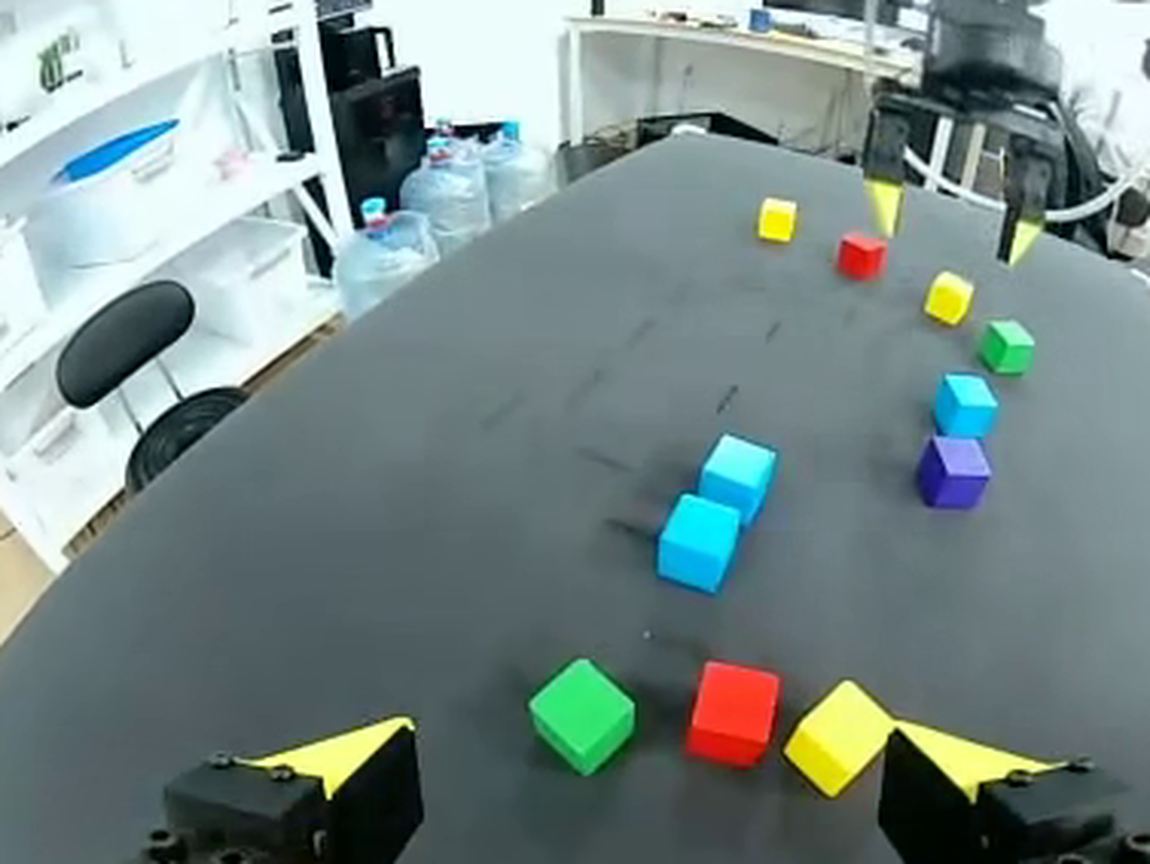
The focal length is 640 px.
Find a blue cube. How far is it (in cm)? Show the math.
Location: (697, 541)
Endpoints: (684, 582), (711, 501)
Span in the image = √((711 − 684)² + (582 − 501)²) = 85 px
True span ≈ 4.0 cm
Depth = focal length × true span / span in the image = 640 × 4.0 / 85 = 30.1 cm
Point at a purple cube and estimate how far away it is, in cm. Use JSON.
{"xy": [956, 468], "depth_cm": 32.5}
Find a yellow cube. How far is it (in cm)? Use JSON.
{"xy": [846, 728], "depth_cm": 22.8}
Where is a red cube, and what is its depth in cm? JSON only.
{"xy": [736, 697], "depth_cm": 23.9}
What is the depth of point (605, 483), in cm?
35.2
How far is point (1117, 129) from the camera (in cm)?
129.6
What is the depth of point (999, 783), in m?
0.070
